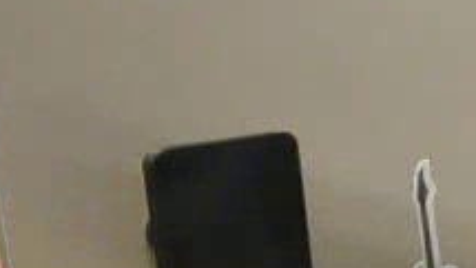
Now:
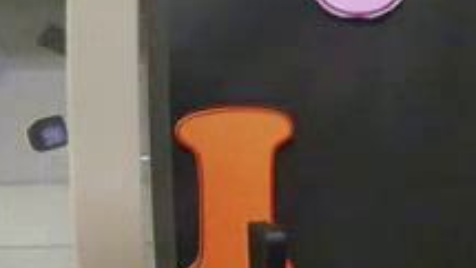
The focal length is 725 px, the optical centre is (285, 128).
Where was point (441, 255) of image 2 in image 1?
out of view
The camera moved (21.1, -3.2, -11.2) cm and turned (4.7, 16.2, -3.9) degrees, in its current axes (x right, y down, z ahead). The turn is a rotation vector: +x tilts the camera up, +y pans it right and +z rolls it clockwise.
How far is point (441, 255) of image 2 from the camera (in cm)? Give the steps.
Same point in image 1: out of view, so can't triangulate
Estimated depth ≈ 107.4 cm
